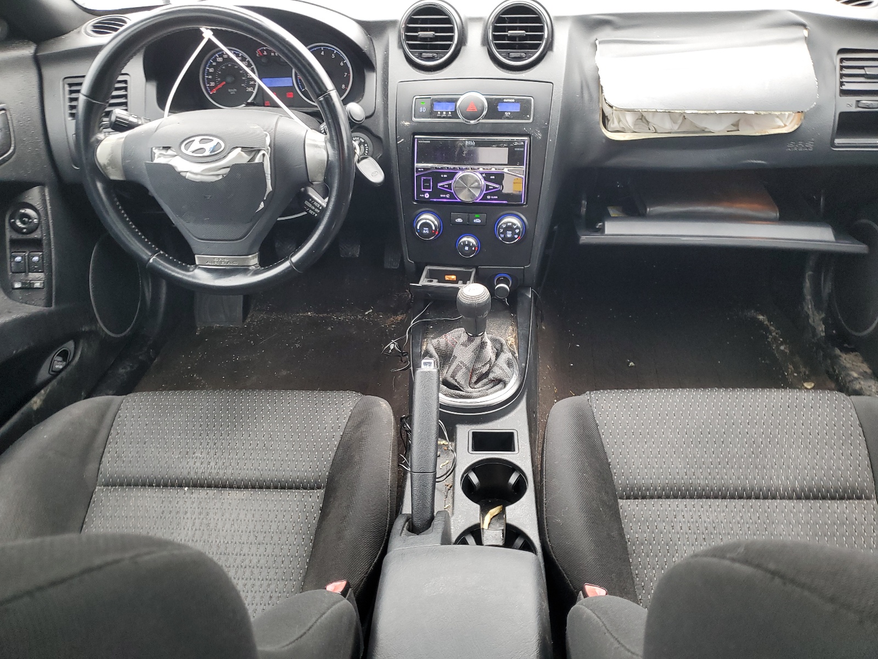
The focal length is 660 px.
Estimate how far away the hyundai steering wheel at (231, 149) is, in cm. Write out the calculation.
Edges: (217, 5), (217, 293)
Real span ≈ 40.5 cm
Span in pixels = 293 − 5 = 288 px
Depth = focal length × real span / span in pixels = 660 × 40.5 / 288 = 92.8 cm
